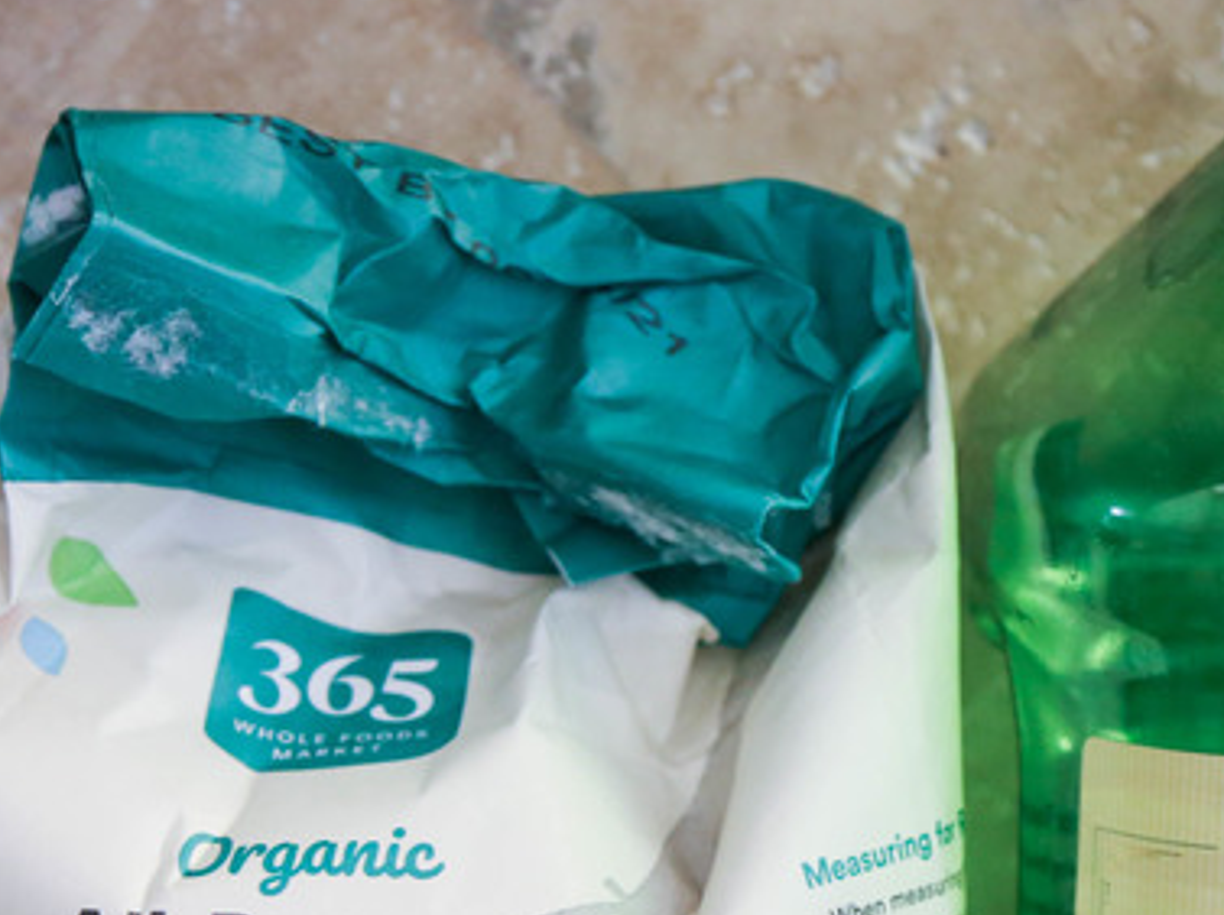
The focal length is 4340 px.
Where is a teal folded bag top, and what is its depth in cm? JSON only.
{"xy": [459, 348], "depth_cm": 63.6}
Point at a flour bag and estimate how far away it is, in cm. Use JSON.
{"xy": [397, 738], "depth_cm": 62.9}
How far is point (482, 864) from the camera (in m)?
0.611
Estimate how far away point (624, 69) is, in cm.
69.1
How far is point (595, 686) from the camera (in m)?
0.636
